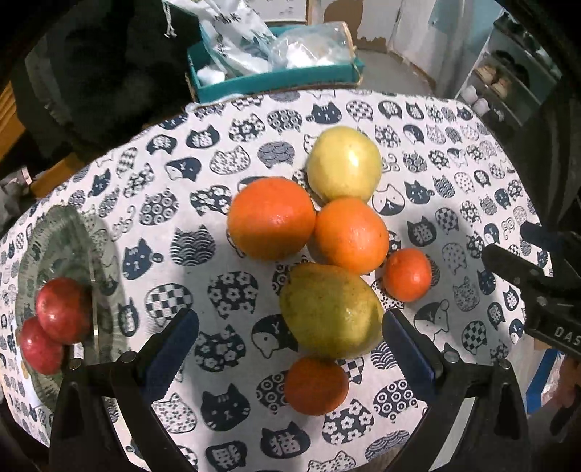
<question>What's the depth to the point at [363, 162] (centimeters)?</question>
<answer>16.6 centimeters</answer>
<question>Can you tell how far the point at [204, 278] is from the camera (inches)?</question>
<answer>6.7 inches</answer>
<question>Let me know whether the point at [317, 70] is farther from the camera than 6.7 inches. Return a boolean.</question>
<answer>True</answer>
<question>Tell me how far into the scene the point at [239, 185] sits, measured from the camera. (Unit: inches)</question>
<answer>8.0 inches</answer>
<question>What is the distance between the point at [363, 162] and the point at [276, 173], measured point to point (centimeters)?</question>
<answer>8.8 centimeters</answer>
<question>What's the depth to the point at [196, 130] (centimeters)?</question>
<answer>21.6 centimeters</answer>
